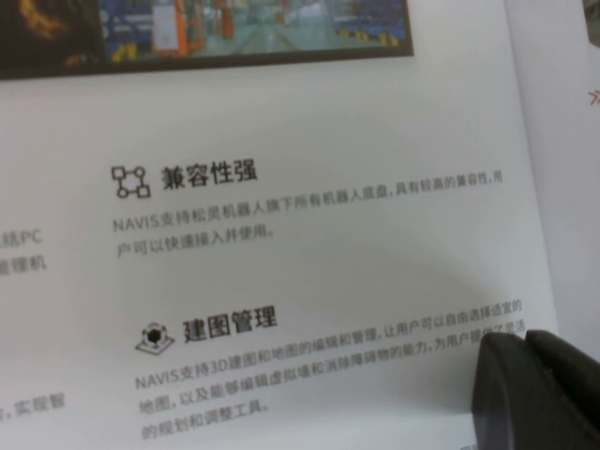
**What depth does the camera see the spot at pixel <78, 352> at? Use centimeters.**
Maybe 9.7 cm.

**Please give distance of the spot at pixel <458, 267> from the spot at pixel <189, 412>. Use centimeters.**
Estimated: 6.1 cm.

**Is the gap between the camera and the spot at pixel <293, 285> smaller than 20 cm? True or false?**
True.

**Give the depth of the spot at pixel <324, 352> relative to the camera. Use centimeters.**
10.9 cm, roughly.

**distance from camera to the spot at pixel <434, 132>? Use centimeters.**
Around 11.9 cm.

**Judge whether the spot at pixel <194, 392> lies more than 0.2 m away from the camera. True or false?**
False.

